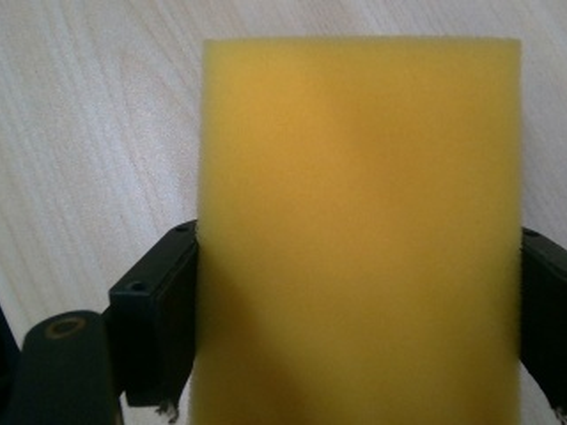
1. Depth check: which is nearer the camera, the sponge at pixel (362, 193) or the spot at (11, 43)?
Looks like the sponge at pixel (362, 193).
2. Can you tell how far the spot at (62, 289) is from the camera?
That's 0.123 metres.
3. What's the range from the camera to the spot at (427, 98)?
0.073 metres.
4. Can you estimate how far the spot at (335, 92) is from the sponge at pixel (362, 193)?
Best guess: 0.020 metres.
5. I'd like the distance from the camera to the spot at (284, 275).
About 0.077 metres from the camera.
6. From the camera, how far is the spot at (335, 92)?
I'd say 0.074 metres.
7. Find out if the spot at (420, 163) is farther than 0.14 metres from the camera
No
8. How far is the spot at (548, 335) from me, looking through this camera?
About 0.069 metres from the camera.
